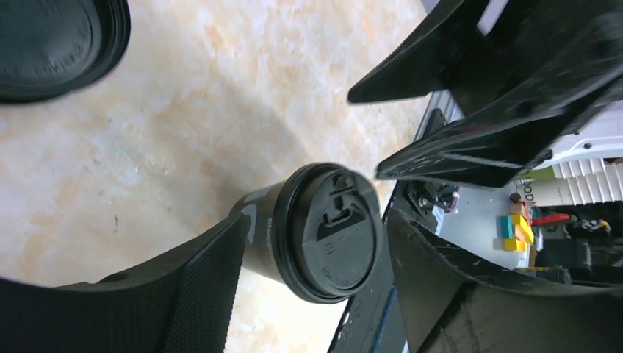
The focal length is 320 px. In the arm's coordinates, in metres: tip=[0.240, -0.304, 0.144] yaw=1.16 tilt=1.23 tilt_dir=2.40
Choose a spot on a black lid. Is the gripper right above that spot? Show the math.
Black lid: at (336, 228)
Where the gripper would land: (271, 223)
Error right in the image: about 0.040 m
Error up in the image: about -0.002 m
Image right, in the arm's axes = (cos(yaw), sin(yaw)) = (cos(1.16), sin(1.16)) = (0.399, 0.917)
Image up, in the arm's axes = (-sin(yaw), cos(yaw)) = (-0.917, 0.399)
Move = error right * image right + error up * image up = 0.040 * (0.399, 0.917) + (-0.002) * (-0.917, 0.399) = (0.018, 0.036) m
Target = tip + move = (0.240, -0.304) + (0.018, 0.036) = (0.258, -0.268) m
Length of the move = sqrt(0.018^2 + 0.036^2) = 0.040 m
Lined up (within 0.02 m)? 0.040 >= 0.02, so no
